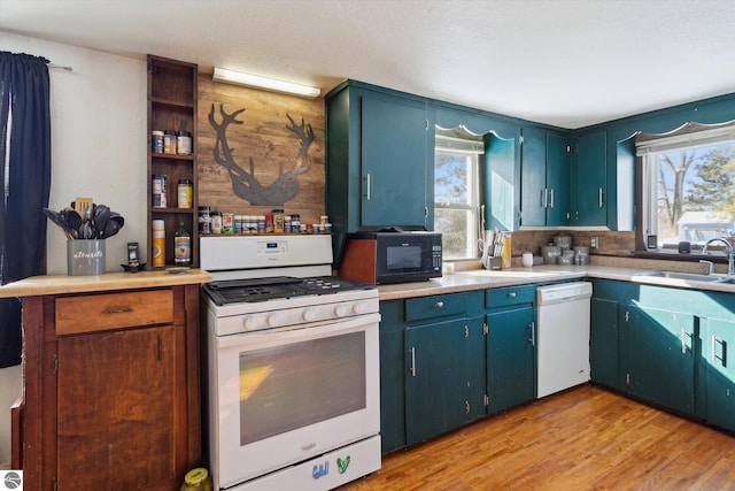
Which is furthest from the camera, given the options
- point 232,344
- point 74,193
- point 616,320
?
point 616,320

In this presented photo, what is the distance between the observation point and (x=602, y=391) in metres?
3.03

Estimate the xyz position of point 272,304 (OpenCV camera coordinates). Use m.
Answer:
(-0.44, 0.27, 1.75)

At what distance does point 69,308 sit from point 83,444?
58cm

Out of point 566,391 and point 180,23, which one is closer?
point 180,23

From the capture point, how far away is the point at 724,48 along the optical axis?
2.01 m

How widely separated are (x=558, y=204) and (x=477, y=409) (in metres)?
2.18

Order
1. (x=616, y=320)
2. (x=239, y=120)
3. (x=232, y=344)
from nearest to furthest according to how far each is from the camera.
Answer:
(x=232, y=344) < (x=239, y=120) < (x=616, y=320)

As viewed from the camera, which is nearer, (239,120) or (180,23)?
(180,23)

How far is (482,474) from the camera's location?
202cm

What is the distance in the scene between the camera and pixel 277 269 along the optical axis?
2.46m

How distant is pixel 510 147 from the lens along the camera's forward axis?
333 cm

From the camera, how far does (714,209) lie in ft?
9.77

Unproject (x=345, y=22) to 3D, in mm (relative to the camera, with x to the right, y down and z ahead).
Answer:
(-104, -1037, 1761)

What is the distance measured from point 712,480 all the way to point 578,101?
2.48 m

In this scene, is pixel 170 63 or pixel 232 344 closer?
pixel 232 344

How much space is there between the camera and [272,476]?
1.75 m

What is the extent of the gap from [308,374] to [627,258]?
314cm

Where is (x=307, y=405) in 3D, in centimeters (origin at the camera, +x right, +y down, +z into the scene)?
(-30, 78, 186)

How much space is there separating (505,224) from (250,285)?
2316 millimetres

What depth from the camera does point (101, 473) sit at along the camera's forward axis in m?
1.62

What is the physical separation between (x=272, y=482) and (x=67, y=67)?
7.70 ft

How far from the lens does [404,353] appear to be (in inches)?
86.4
